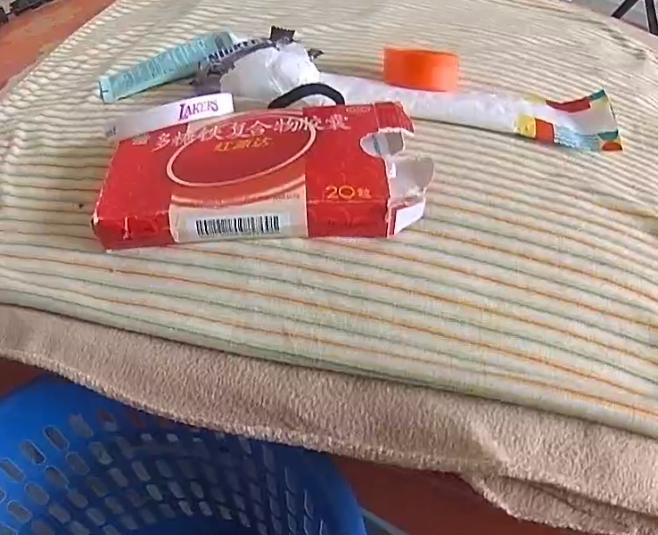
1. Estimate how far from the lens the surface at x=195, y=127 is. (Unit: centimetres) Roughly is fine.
28 centimetres
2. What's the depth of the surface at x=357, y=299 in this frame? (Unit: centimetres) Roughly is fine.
22 centimetres
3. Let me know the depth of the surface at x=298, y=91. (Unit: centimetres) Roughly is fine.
28 centimetres
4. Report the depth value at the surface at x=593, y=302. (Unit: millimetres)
227 millimetres
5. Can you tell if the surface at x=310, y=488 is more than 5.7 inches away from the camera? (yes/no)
Yes
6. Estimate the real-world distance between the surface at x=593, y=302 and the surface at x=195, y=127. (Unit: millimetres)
211 millimetres
